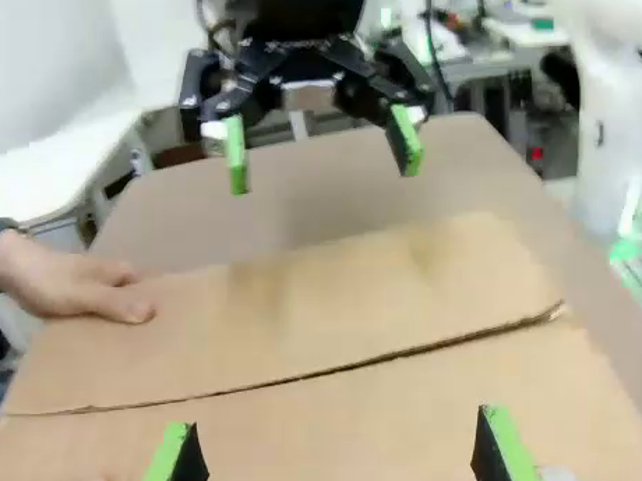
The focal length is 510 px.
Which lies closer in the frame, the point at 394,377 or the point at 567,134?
the point at 394,377

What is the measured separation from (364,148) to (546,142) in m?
1.876

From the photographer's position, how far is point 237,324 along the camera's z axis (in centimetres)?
29.9

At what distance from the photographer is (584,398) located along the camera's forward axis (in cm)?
20.4

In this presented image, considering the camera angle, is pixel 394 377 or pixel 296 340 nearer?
pixel 394 377

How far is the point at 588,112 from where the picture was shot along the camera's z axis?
614 millimetres

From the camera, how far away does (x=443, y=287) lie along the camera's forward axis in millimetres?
288

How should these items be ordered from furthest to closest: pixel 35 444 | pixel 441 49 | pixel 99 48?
pixel 99 48
pixel 441 49
pixel 35 444

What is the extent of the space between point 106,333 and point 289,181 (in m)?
0.403

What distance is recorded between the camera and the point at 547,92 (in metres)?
2.238

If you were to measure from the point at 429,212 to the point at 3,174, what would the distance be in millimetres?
1042

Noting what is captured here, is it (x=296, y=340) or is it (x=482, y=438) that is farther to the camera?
(x=296, y=340)

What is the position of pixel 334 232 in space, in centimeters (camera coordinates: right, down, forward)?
(1.5, -0.9, 55.2)

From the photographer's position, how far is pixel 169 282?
1.152 ft

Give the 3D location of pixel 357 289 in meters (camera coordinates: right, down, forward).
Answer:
(0.022, 0.029, 0.304)

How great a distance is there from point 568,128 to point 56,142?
2.269m

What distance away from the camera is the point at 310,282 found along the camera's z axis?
0.319 meters

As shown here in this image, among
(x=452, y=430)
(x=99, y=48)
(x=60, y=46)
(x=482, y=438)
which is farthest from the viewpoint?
(x=99, y=48)

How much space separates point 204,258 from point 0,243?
24.8cm

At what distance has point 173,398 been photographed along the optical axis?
0.850 ft

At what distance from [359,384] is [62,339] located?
21.7 cm

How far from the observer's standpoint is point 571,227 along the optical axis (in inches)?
18.94

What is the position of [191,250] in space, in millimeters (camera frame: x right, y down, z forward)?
(-150, 11, 579)
